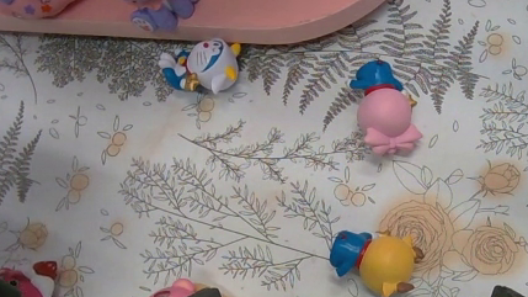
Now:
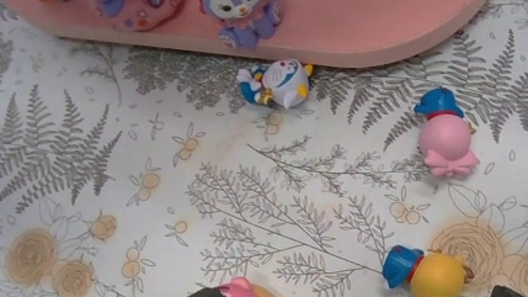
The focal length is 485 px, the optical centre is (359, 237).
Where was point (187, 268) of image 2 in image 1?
[128, 271]
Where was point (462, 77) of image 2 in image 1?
[399, 45]
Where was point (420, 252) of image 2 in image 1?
[368, 235]
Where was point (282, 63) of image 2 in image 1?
[205, 44]
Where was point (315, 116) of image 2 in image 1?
[248, 99]
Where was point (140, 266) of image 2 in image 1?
[78, 274]
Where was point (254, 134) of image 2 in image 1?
[185, 123]
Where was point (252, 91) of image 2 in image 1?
[177, 77]
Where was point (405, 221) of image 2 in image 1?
[351, 203]
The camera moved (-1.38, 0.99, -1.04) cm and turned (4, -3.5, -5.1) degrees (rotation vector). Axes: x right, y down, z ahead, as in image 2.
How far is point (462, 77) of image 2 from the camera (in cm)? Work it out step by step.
In image 1: (399, 45)
Lens distortion: small
Corrected for the turn = (399, 45) rotated by (-4, 3.5, 5.1) degrees = (443, 87)
Parallax in x = 443 - 462 = -19 px
Pixels from centre = 443 - 359 = 84 px
Depth = (focal length · move right - pixels from centre · move ahead) / parallax = (485 · (-1.38) - 84 · (-1.04)) / (-19) = (-669.3 - (-87.36)) / (-19) = -581.94 / (-19) = 30.6 cm
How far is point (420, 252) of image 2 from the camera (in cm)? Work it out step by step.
In image 1: (368, 235)
Lens distortion: small
Corrected for the turn = (368, 235) rotated by (-4, 3.5, 5.1) degrees = (396, 271)
Parallax in x = 396 - 420 = -24 px
Pixels from centre = 396 - 359 = 37 px
Depth = (focal length · move right - pixels from centre · move ahead) / parallax = (485 · (-1.38) - 37 · (-1.04)) / (-24) = (-669.3 - (-38.48)) / (-24) = -630.82 / (-24) = 26.3 cm
